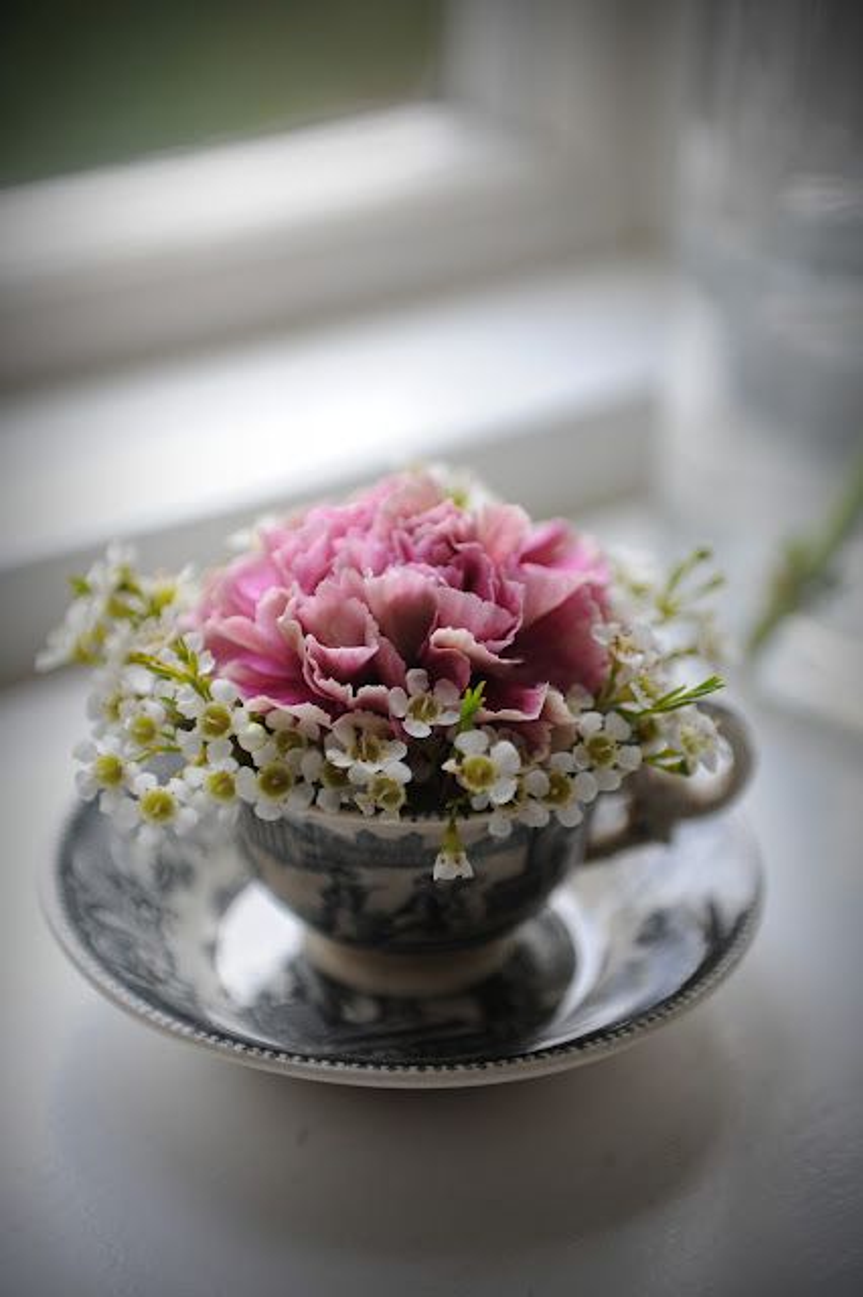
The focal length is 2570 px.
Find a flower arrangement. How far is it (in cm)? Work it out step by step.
Location: (389, 671)
Edge pixels: (43, 665), (705, 647)
Size in pixels = sqrt((705 - 43)^2 + (665 - 647)^2) = 662 px
Actual size ≈ 11.6 cm
Distance = focal length * actual size / size in pixels = 2570 * 11.6 / 662 = 45.0 cm
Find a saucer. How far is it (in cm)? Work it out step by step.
Location: (426, 1042)
Edge pixels: (67, 951), (736, 957)
Size in pixels = sqrt((736 - 67)^2 + (957 - 951)^2) = 669 px
Actual size ≈ 12.6 cm
Distance = focal length * actual size / size in pixels = 2570 * 12.6 / 669 = 48.4 cm
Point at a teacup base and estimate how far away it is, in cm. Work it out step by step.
Location: (406, 967)
Edge pixels: (306, 957), (499, 967)
Size in pixels = sqrt((499 - 306)^2 + (967 - 957)^2) = 193 px
Actual size ≈ 3.6 cm
Distance = focal length * actual size / size in pixels = 2570 * 3.6 / 193 = 47.9 cm
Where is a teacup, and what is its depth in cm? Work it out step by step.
Location: (450, 919)
Edge pixels: (296, 914), (746, 781)
Size in pixels = sqrt((746 - 296)^2 + (914 - 781)^2) = 469 px
Actual size ≈ 8.5 cm
Distance = focal length * actual size / size in pixels = 2570 * 8.5 / 469 = 46.6 cm
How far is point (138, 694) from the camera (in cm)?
45.6
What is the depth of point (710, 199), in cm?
59.8
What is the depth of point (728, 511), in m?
0.618
